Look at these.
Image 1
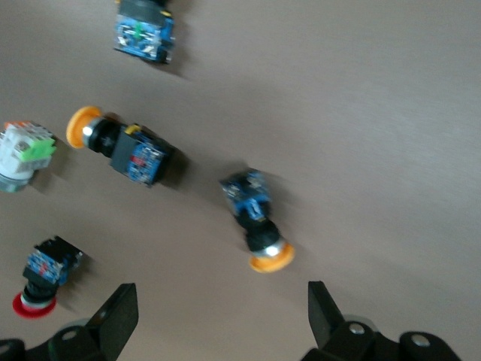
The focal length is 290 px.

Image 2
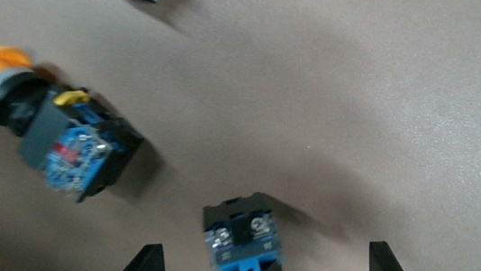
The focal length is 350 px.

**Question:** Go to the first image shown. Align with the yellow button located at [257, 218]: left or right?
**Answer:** right

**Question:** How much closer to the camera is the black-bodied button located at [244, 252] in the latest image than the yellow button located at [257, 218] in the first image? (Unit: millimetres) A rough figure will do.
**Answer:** 74

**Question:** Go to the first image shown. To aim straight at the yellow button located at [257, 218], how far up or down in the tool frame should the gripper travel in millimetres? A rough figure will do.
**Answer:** up: 26

